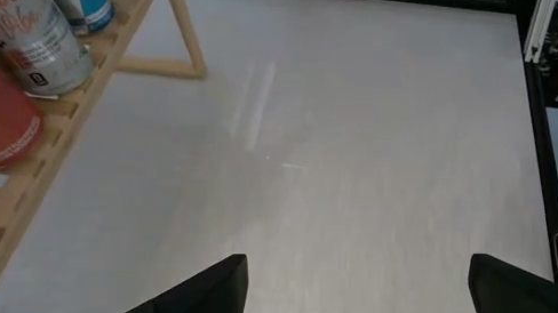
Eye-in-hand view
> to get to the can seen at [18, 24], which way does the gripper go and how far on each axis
About 20.5 cm to the left, 8.4 cm up and 16.4 cm forward.
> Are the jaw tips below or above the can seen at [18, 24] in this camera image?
In the camera image, the jaw tips are below the can seen at [18, 24].
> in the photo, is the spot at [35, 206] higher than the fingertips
Yes.
